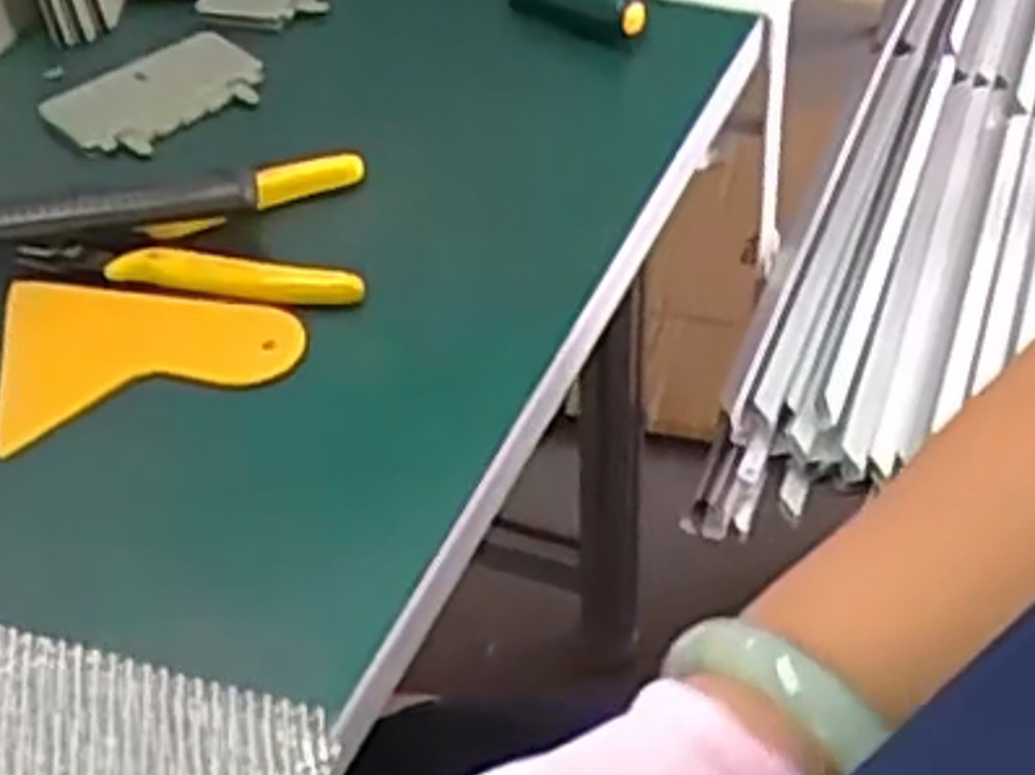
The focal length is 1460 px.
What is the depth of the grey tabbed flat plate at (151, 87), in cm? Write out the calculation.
Opposite edges: (67, 140), (255, 55)
Real size: about 8.5 cm
Size in the image = sqrt((255 - 67)^2 + (140 - 55)^2) = 206 px
Depth = focal length * real size / size in the image = 1460 * 8.5 / 206 = 60.2 cm
